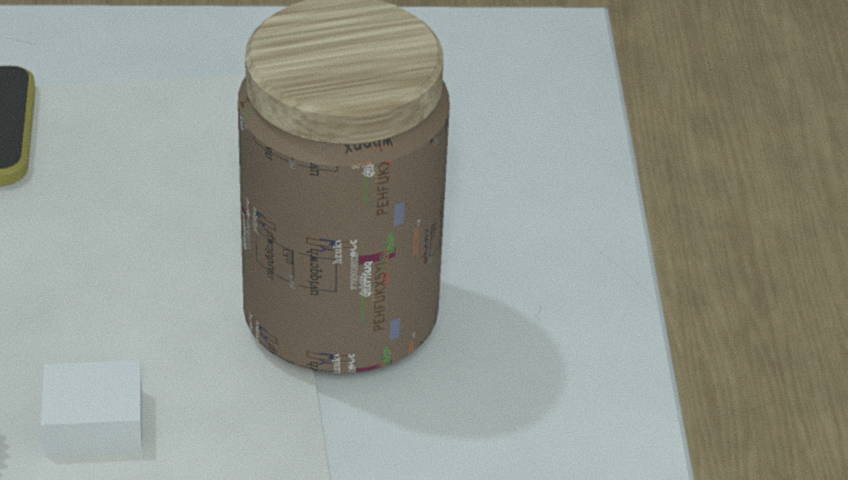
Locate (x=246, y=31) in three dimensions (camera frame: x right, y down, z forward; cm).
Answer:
(-7.4, -8.7, 90.1)

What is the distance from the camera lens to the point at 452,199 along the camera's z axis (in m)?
0.824

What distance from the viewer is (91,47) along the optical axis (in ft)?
2.917

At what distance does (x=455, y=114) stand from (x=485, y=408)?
16.4 cm

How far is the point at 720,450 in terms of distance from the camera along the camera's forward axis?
6.581ft

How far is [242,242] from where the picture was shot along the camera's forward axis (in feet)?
2.418

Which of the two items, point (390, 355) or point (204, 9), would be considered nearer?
point (390, 355)

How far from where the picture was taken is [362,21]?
0.704 metres

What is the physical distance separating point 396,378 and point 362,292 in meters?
0.048

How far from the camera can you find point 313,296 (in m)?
0.718

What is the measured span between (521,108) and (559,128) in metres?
0.019

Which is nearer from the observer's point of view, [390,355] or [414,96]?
[414,96]

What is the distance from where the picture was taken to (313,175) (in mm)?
683

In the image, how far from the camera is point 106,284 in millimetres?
778

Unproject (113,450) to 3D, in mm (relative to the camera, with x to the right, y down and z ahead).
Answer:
(-103, 70, 715)

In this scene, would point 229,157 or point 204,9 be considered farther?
point 204,9

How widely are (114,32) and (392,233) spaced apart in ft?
0.795
